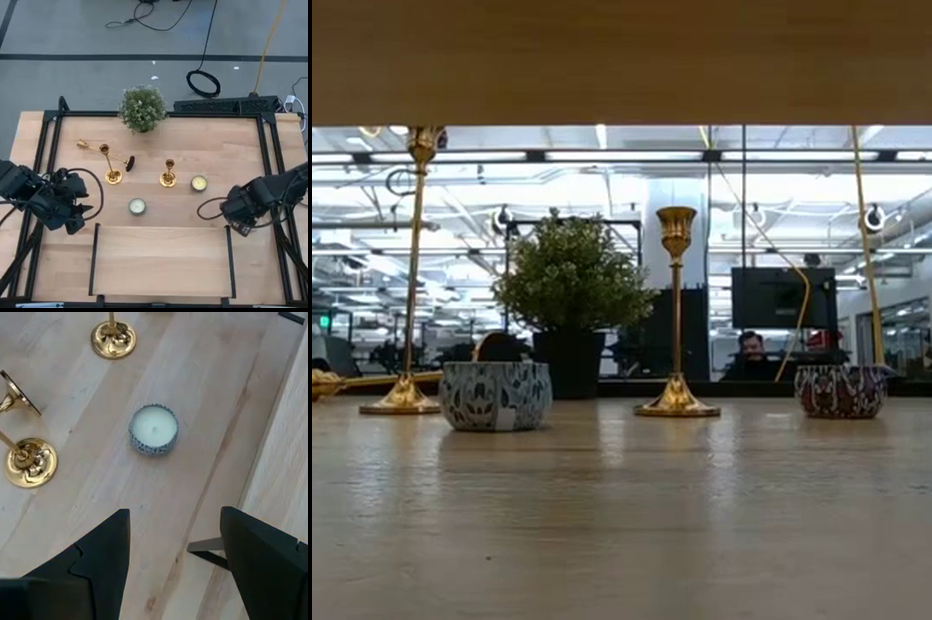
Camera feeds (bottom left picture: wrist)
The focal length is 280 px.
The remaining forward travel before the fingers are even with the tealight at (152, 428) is 0.245 metres.
